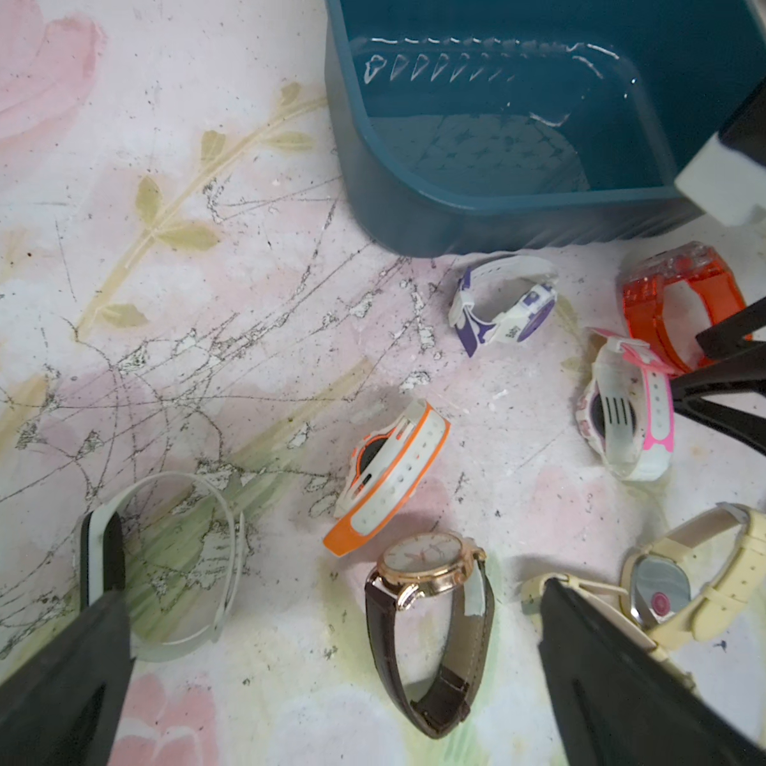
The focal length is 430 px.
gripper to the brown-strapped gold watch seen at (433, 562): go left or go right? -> right
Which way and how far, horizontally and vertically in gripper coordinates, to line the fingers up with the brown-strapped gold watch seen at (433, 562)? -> Right: 0.039m, then down: 0.055m.
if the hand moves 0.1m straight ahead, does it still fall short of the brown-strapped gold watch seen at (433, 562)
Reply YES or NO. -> NO.
